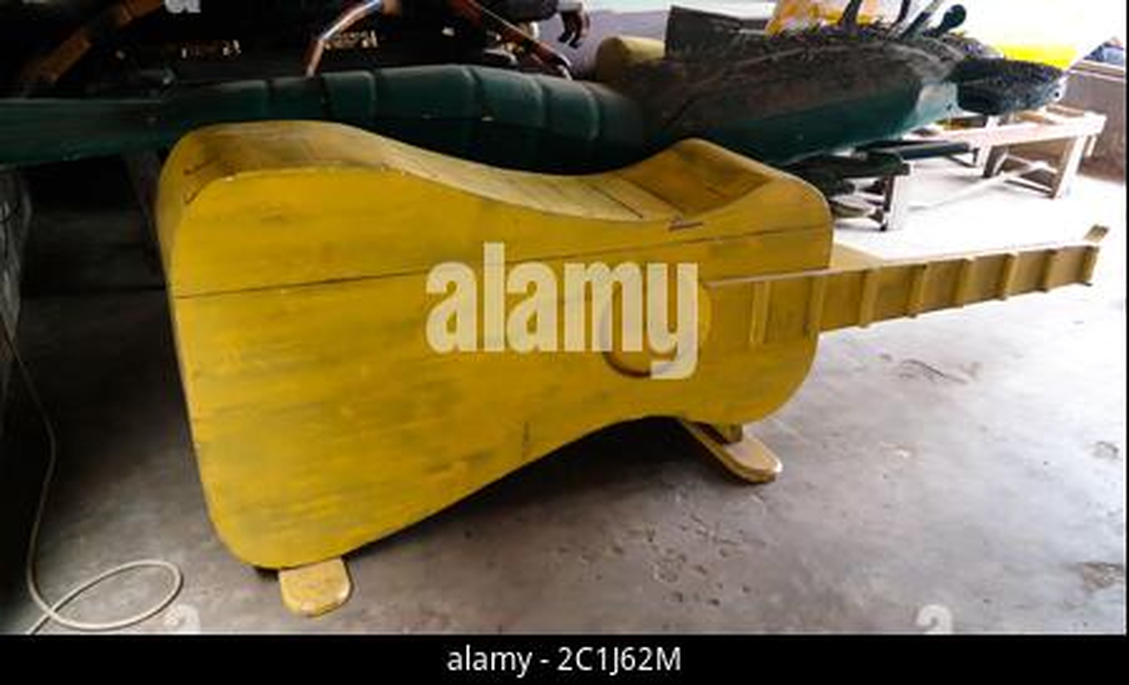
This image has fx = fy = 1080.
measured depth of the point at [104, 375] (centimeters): 287
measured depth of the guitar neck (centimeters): 250
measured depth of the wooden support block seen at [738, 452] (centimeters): 258
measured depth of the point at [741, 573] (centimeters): 225
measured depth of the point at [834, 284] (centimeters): 243
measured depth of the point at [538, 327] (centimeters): 216
